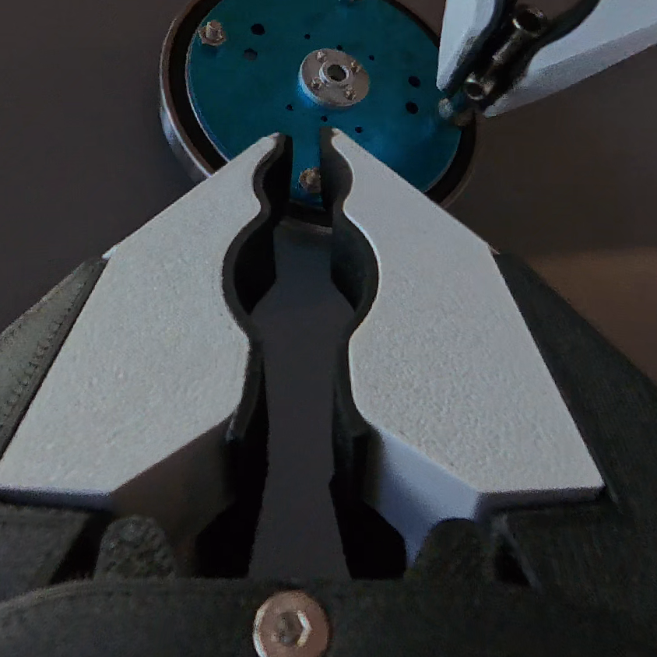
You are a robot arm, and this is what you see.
Operator: How far into the scene is the surface at 242,431, counting from the camera? In centimeters, please. Answer in a sentence.
Robot: The camera is 7.5 cm from the surface at 242,431.
Operator: Determine whether the surface at 304,569 or the surface at 47,316 is closer to the camera. Answer in a sentence.
Robot: The nearer one is the surface at 47,316.
Operator: I'd like the distance from the camera to the surface at 467,520. In centimeters, please. Tell me briefly.
Robot: 6.7 cm.
Operator: What's the camera depth reading for the surface at 276,461? In centimeters, please. Tell me briefly.
Robot: Looks like 16.2 cm.
Operator: From the camera, how far is the surface at 86,171? In centimeters, please. Tell me briefly.
Robot: 16.6 cm or so.
Operator: camera to the surface at 275,365 distance pls
In centimeters, please. Tell me briefly.
Robot: 16.7 cm.
